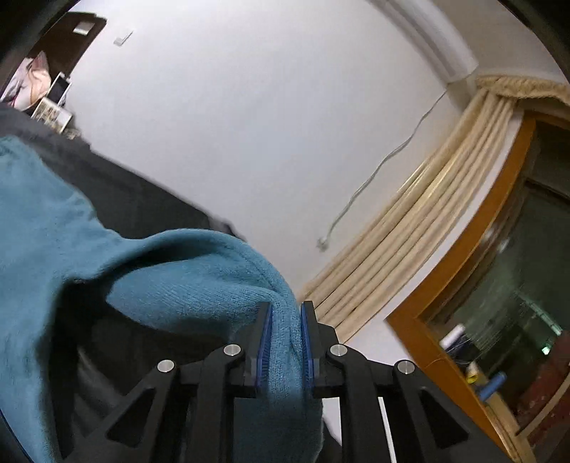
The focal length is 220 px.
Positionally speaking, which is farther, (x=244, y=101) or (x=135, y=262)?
(x=244, y=101)

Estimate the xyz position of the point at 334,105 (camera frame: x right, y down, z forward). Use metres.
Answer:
(0.202, -0.616, 0.778)

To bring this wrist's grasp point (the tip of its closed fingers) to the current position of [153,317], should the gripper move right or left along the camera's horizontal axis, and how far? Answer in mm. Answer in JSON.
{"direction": "left", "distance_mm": 81}

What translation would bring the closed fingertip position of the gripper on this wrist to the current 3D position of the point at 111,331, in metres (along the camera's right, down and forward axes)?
(-0.168, 0.042, 0.018)

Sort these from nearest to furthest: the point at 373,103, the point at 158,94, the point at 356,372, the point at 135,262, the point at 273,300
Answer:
1. the point at 356,372
2. the point at 273,300
3. the point at 135,262
4. the point at 158,94
5. the point at 373,103

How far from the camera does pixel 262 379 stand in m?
0.068

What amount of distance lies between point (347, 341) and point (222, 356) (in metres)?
0.975

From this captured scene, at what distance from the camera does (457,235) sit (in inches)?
28.31

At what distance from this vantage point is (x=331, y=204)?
97.5cm

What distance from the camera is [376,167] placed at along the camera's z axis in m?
0.926

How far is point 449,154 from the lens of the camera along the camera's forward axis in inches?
31.91

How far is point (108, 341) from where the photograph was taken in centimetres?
13.7

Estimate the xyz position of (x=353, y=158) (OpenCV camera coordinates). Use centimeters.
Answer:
(29.8, -40.5, 89.5)

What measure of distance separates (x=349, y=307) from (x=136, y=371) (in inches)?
34.13

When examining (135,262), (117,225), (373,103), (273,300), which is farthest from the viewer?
(373,103)

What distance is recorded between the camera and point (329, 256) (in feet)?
3.579

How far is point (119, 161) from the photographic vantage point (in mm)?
715

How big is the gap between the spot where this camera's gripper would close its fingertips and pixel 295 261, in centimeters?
94.6

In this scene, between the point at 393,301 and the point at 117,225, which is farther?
the point at 393,301

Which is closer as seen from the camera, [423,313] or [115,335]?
[115,335]

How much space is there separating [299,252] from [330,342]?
978 mm

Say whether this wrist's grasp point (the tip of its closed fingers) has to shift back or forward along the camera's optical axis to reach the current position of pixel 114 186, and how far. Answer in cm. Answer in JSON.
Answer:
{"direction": "forward", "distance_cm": 17.7}

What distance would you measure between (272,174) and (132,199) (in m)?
0.635

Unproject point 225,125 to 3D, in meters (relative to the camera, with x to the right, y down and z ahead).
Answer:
(-0.250, -0.498, 0.756)

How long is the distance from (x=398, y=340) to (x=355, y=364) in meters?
0.855

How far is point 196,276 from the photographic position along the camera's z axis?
11.6cm

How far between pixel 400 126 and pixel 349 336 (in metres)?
1.022
